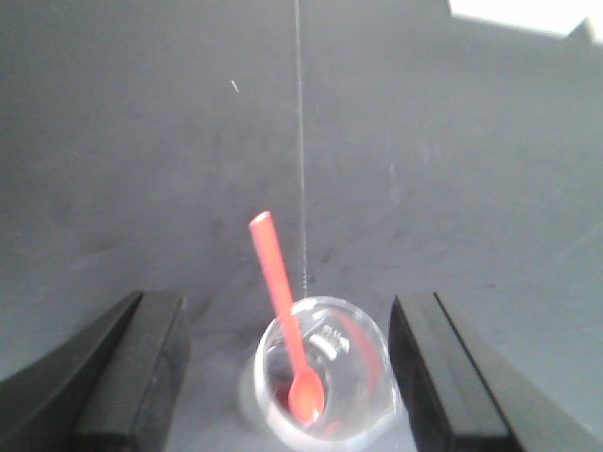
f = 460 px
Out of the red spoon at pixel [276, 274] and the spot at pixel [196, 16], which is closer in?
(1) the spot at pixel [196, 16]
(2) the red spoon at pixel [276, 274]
(2) the red spoon at pixel [276, 274]
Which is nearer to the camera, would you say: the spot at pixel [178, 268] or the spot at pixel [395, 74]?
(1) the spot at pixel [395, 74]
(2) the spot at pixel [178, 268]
(2) the spot at pixel [178, 268]
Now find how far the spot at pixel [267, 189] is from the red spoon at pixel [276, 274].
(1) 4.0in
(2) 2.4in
(1) 4.0in
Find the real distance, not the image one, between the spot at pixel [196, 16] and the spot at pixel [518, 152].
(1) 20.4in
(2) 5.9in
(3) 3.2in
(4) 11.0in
(4) 11.0in
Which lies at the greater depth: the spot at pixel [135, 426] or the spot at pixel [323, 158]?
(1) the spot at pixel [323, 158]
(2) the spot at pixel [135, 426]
(1) the spot at pixel [323, 158]
